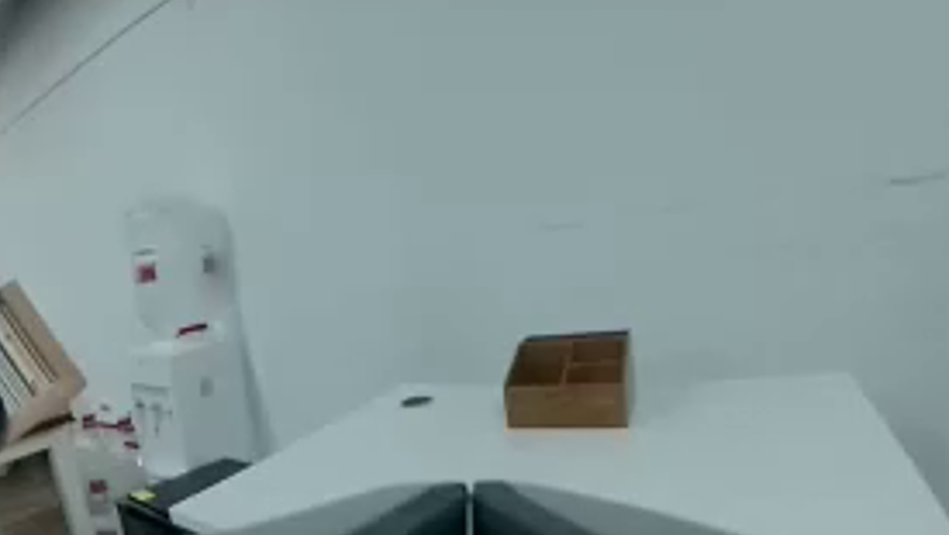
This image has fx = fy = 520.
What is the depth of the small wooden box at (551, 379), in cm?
88.0
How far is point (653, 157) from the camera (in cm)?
107.4
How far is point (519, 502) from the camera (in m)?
0.096
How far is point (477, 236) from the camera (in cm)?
126.8
